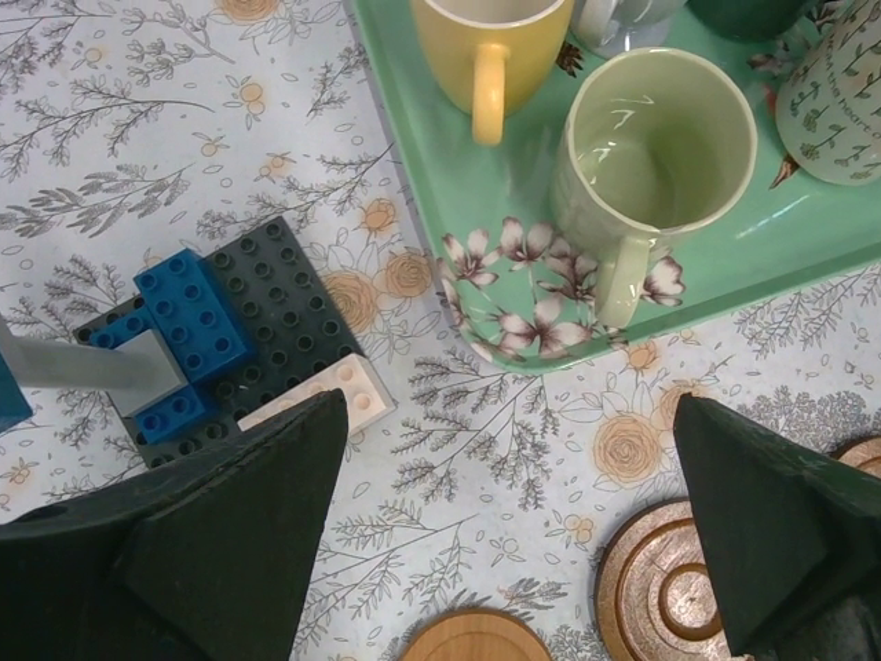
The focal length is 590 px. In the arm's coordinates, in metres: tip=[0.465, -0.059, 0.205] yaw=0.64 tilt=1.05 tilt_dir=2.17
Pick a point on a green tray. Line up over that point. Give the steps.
Green tray: pixel (805, 230)
Where the gripper would land: (491, 427)
Gap right in the picture ~ 0.190 m
Gap up in the picture ~ 0.118 m
Picture right, in the arm's axes = (cos(yaw), sin(yaw)) = (cos(0.64), sin(0.64)) = (0.802, 0.597)
Picture up, in the arm's axes = (-sin(yaw), cos(yaw)) = (-0.597, 0.802)
Move = gap right * picture right + gap up * picture up = 0.190 * (0.802, 0.597) + 0.118 * (-0.597, 0.802) = (0.082, 0.208) m
Target = tip + move = (0.465, -0.059) + (0.082, 0.208) = (0.547, 0.149) m
Distance to move = sqrt(0.082**2 + 0.208**2) = 0.224 m
Already lined up (within 0.02 m)? 0.224 >= 0.02, so no
